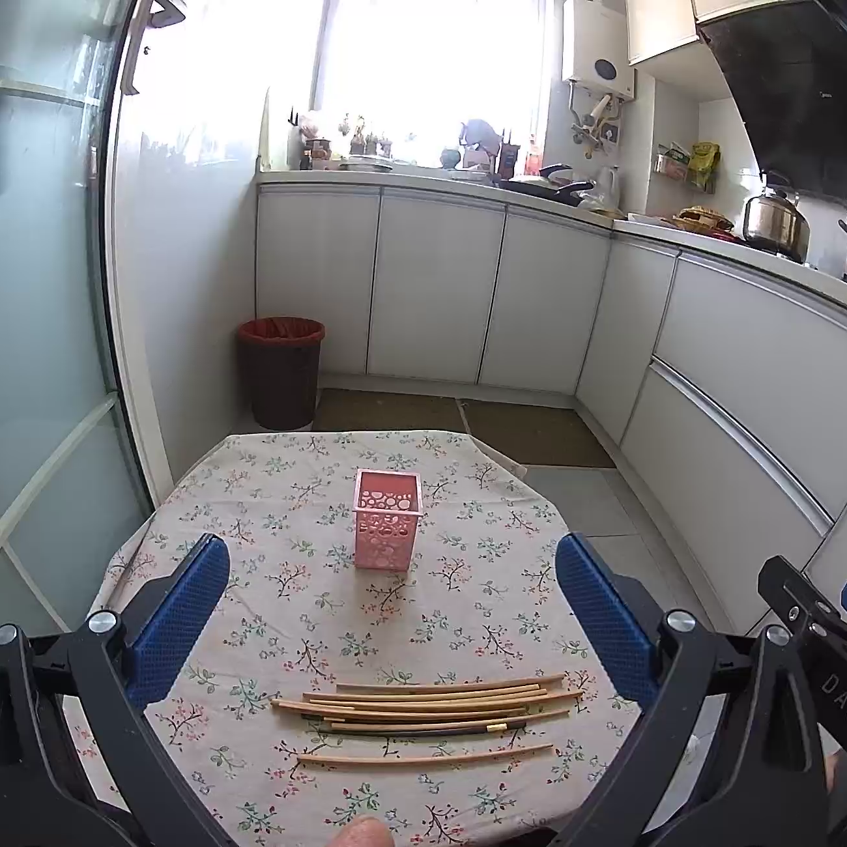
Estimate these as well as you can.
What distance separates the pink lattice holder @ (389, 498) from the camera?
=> The depth is 49.5 centimetres.
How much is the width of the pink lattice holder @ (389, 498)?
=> I'd estimate 6.9 centimetres.
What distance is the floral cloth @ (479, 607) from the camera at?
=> Roughly 43.6 centimetres.
